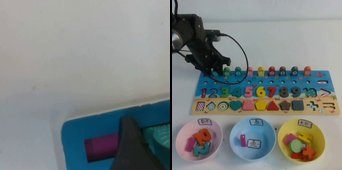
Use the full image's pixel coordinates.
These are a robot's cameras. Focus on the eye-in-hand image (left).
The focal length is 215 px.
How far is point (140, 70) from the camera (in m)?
0.133
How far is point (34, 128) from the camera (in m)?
0.133
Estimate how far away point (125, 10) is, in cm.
12.9
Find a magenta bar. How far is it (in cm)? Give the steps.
Pixel: (102, 148)
Edge pixels: (100, 136), (105, 159)
Apparent span = √((105 − 100)² + (159 − 136)²) = 24 px
Actual span ≈ 1.4 cm
Distance = focal length × actual span ÷ apparent span = 215 × 1.4 ÷ 24 = 12.5 cm
